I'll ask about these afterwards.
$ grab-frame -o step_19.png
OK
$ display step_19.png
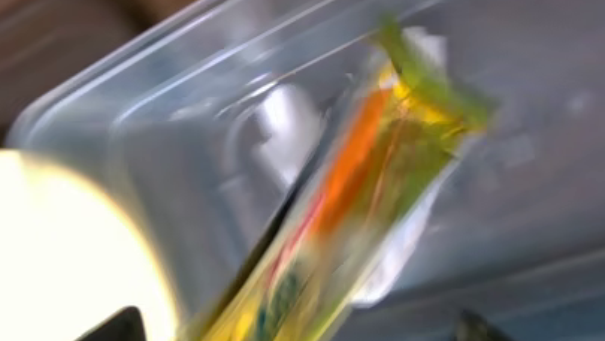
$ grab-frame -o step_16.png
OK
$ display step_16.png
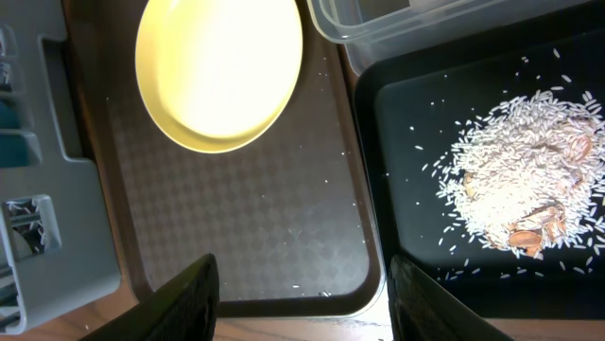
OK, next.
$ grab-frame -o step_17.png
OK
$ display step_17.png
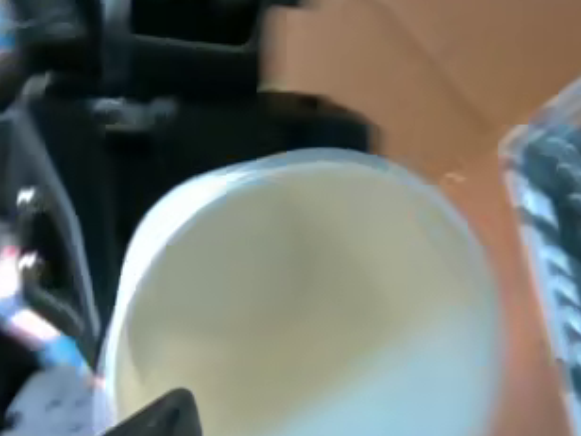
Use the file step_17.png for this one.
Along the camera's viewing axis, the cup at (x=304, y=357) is 123 millimetres out.
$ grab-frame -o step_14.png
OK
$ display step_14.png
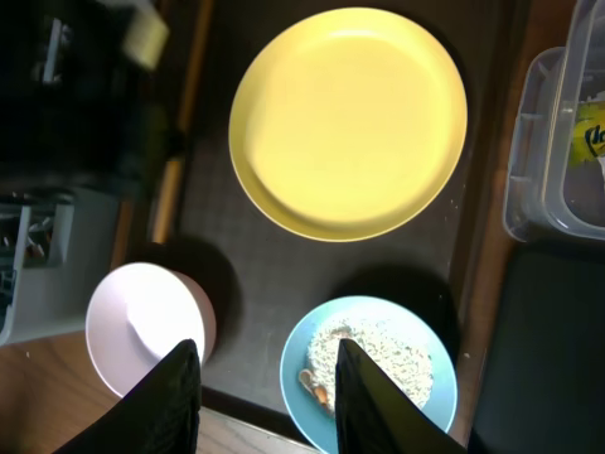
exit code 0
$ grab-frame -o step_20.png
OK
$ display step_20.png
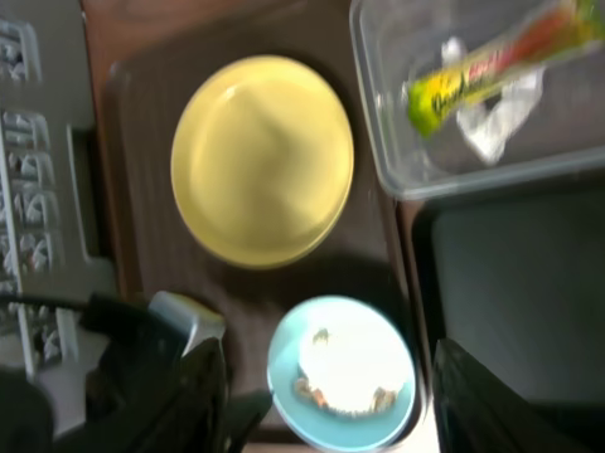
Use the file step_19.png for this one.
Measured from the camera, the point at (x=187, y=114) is 219 millimetres away.
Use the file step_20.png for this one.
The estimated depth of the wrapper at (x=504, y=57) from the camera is 255 millimetres.
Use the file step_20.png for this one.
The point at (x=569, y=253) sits 282 millimetres from the camera.
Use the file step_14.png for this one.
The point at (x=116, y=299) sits 361 millimetres from the camera.
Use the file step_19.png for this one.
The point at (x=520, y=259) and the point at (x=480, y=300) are 24 millimetres apart.
